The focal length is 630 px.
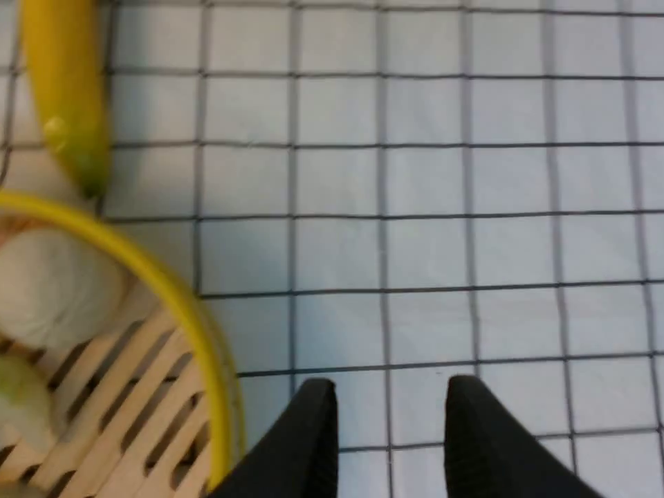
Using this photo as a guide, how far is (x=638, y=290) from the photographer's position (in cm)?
32.6

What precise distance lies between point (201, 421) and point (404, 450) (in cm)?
9.9

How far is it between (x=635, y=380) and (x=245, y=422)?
0.658 feet

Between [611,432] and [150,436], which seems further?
[611,432]

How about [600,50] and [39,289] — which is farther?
[600,50]

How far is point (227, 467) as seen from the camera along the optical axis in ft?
0.811

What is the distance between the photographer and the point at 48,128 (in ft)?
0.983

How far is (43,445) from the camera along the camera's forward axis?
27.5cm

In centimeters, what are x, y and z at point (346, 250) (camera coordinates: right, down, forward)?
(0.7, 0.1, 32.3)

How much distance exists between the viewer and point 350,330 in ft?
1.037

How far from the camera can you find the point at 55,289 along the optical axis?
251 millimetres

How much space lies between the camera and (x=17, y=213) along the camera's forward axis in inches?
10.80

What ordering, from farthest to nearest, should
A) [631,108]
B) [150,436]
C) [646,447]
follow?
1. [631,108]
2. [646,447]
3. [150,436]

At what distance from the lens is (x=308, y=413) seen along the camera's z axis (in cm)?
9.8

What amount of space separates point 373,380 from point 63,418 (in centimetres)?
14.1

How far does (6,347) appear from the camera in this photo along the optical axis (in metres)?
0.289

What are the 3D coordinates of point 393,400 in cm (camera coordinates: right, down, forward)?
(3.1, 7.6, 31.1)

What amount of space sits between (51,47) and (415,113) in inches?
7.08

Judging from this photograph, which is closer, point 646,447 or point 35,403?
point 35,403

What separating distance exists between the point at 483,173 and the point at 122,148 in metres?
0.188

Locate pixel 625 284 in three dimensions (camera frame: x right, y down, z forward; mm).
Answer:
(157, 19, 327)

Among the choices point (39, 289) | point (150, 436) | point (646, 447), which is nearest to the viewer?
point (39, 289)

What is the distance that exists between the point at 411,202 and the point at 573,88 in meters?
0.115
